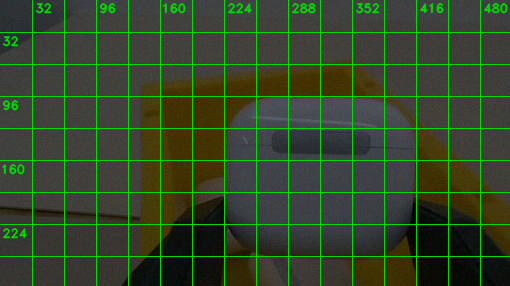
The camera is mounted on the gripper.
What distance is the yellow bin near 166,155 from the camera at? Its depth is about 5.6 in.
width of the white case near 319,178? Roughly 2.0 in.
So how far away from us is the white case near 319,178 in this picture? The camera is 3.5 in from the white case near 319,178.
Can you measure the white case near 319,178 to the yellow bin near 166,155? Close to 3.1 in.
